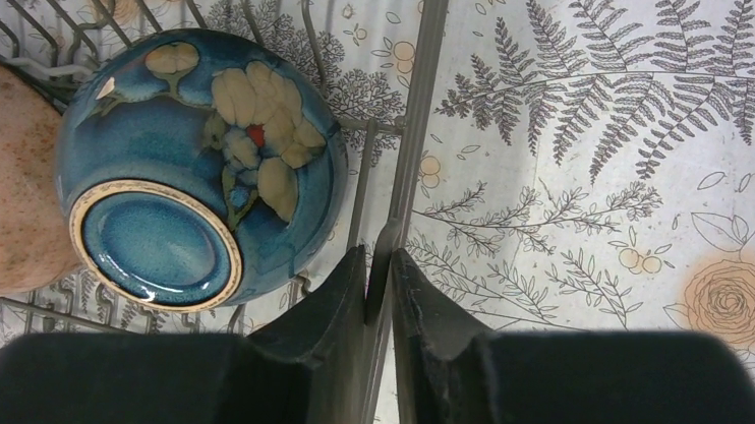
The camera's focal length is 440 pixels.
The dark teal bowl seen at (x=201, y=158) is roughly 11 centimeters across.
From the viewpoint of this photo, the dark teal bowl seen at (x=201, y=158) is 14 centimeters away.
